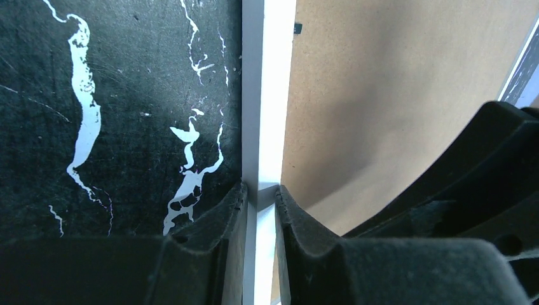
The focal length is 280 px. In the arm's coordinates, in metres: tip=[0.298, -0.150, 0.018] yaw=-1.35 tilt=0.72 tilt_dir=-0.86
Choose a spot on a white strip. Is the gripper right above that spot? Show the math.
White strip: pixel (524, 47)
Going straight down, the gripper lands at: (260, 187)
Error right in the image ~ 0.431 m
Error up in the image ~ 0.025 m
Image right, in the arm's axes = (cos(yaw), sin(yaw)) = (cos(-1.35), sin(-1.35)) = (0.219, -0.976)
Image up, in the arm's axes = (-sin(yaw), cos(yaw)) = (0.976, 0.219)
Move = error right * image right + error up * image up = 0.431 * (0.219, -0.976) + 0.025 * (0.976, 0.219) = (0.119, -0.415) m
Target = tip + move = (0.298, -0.150) + (0.119, -0.415) = (0.417, -0.565) m
Length of the move = sqrt(0.119**2 + (-0.415)**2) = 0.432 m
Lined up (within 0.02 m)? 0.432 >= 0.02, so no
